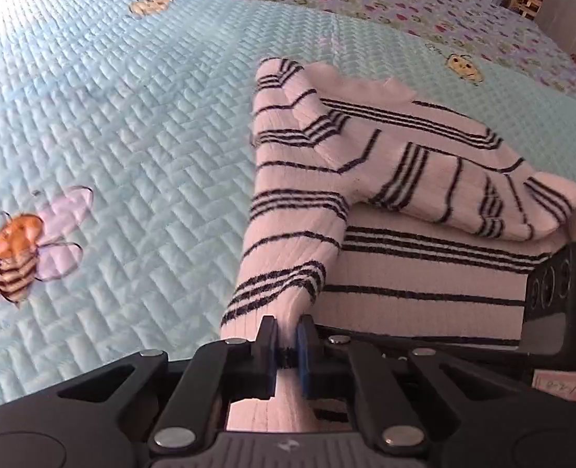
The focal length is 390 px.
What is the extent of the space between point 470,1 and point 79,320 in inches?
57.13

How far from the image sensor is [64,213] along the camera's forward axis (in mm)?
289

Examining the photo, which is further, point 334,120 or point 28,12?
point 28,12

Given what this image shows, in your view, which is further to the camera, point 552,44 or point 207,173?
point 552,44

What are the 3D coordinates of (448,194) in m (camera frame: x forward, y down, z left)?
(0.329, -0.035, -0.144)

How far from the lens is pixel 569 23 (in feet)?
6.301

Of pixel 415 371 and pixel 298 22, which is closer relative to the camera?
pixel 415 371

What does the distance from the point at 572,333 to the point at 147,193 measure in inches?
12.31

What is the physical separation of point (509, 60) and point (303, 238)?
82.3 centimetres

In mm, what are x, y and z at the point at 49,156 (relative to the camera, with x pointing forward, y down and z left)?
(326, -76, 235)

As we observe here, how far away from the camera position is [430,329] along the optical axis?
10.29 inches

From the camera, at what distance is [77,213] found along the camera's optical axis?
29.0cm

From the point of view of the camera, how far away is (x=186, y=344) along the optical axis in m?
0.240

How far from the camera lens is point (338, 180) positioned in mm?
313

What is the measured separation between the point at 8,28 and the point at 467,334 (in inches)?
31.67

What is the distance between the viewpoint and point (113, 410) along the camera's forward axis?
66 mm

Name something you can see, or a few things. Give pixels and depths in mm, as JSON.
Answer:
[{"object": "pale blue quilt", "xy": [84, 148], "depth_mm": 337}]

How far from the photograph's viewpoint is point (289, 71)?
39.0 cm
